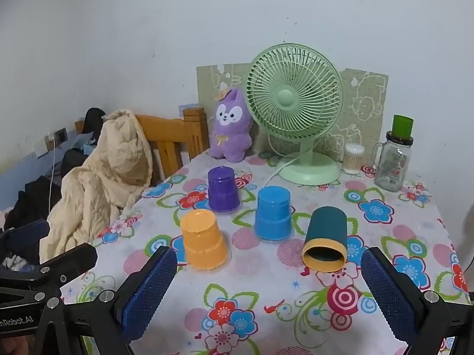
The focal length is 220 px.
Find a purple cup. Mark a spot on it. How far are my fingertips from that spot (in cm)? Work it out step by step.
Where the fingertips would meet: pixel (270, 246), depth: about 12.9 cm
Purple cup: pixel (223, 191), depth: about 42.0 cm
Ahead = object depth - fingertip depth = 42.0 - 12.9 = 29.1 cm
Right of the fingertips: about -8.8 cm
Down from the fingertips: about -2.5 cm
Total distance = sqrt(ahead^2 + right^2 + down^2) = sqrt(29.1^2 + (-8.8)^2 + (-2.5)^2) = 30.5 cm
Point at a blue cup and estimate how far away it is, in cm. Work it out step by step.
Pixel: (273, 222)
Edges: (273, 185), (273, 240)
Size in the image = 240 - 185 = 55 px
Actual size: about 9.2 cm
Depth = focal length * actual size / size in the image = 220 * 9.2 / 55 = 36.8 cm
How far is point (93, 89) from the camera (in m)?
0.805
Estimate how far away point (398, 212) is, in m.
0.433
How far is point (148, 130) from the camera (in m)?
0.775
